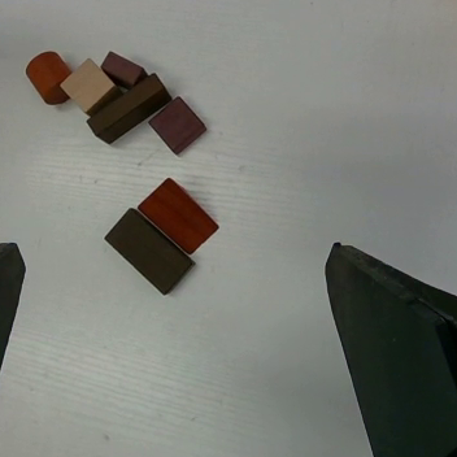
Reading the photo row by row from the top, which of the tan cube at <90, 87> or the reddish slab at <170, 208> would you reach first? the tan cube
To move the dark brown block at <144, 247> to the centre of the picture, should it be slid left or right? right
Sorting the reddish slab at <170, 208> and the tan cube at <90, 87> by pixel row counted from the top, largest first, which ends up first in the list: the reddish slab at <170, 208> or the tan cube at <90, 87>? the reddish slab
If the image were wrongly displayed as its mirror image, which way would one look from the tan cube at <90, 87> to find the reddish slab at <170, 208>, right or left? left
Suppose I mirror this picture across its horizontal axis. Would the tan cube at <90, 87> then appear on the right or left? left
If the arm reached for the image centre instead of the dark brown block at <144, 247>, which way would it need to shift to reach the dark brown block at <144, 247>, left or right? left
